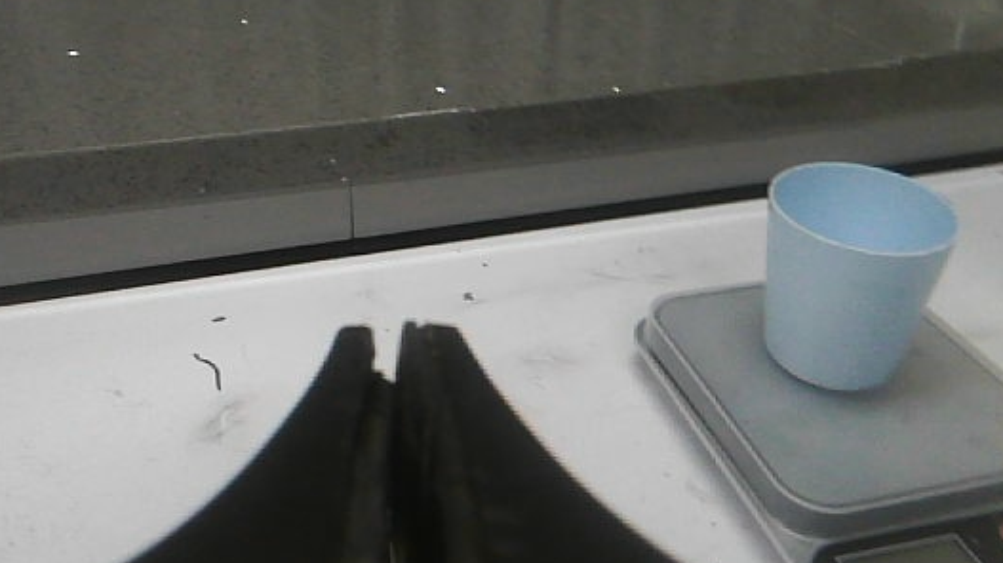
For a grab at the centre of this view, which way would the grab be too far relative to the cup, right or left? left
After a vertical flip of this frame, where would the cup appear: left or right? right
